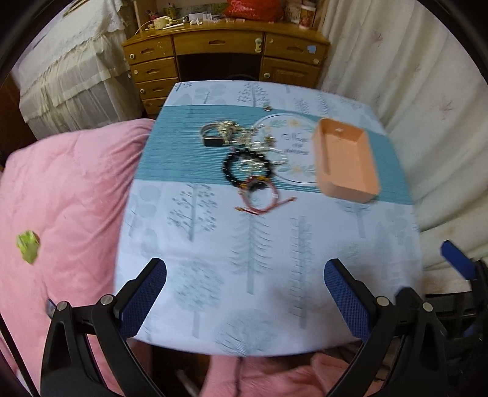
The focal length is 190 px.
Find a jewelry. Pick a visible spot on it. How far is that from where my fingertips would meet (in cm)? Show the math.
Where the fingertips would meet: at (242, 256), depth ≈ 13.1 cm
Jewelry: at (244, 191), depth ≈ 33.2 cm
Ahead = object depth - fingertip depth = 33.2 - 13.1 = 20.1 cm
Right of the fingertips ≈ 0.4 cm
Down from the fingertips ≈ -6.3 cm
Total distance = √(ahead² + right² + down²) = √(20.1² + 0.4² + (-6.3)²) = 21.1 cm
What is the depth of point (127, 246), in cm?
28.6
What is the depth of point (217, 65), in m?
0.860
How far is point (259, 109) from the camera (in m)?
0.421
